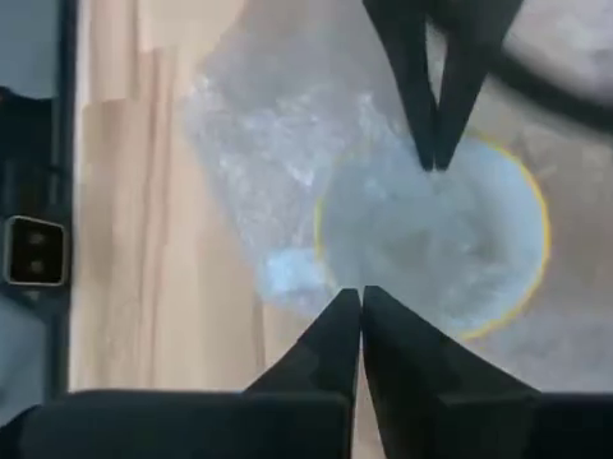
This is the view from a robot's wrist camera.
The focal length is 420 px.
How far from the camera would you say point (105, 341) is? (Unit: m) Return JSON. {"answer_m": 0.279}
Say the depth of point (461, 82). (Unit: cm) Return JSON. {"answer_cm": 12.9}
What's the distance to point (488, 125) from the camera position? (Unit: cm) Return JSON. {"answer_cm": 25.8}
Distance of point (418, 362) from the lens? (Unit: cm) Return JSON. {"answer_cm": 6.5}
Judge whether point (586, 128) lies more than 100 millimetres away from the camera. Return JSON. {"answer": true}
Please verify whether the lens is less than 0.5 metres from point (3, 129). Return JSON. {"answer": true}
